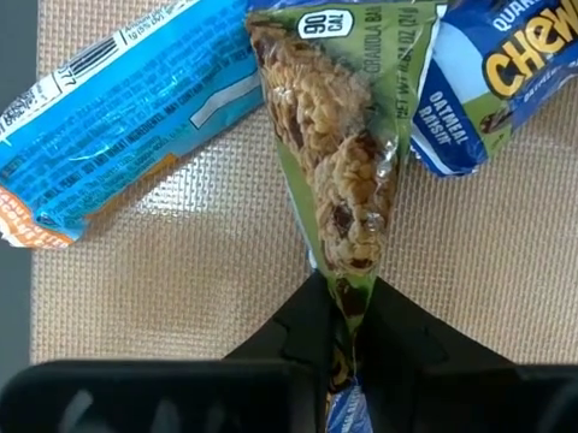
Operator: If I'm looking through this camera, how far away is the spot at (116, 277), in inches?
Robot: 5.1 inches
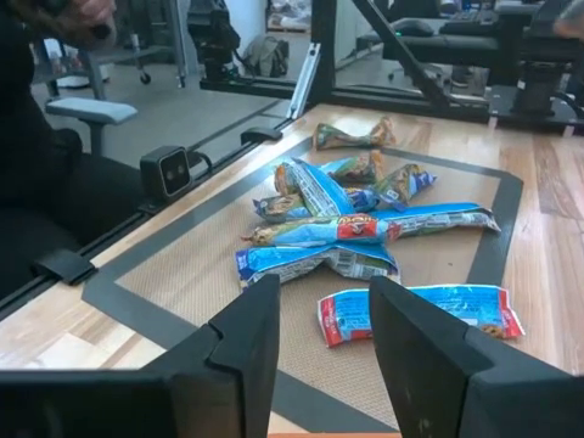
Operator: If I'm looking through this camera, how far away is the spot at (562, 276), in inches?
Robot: 12.7 inches
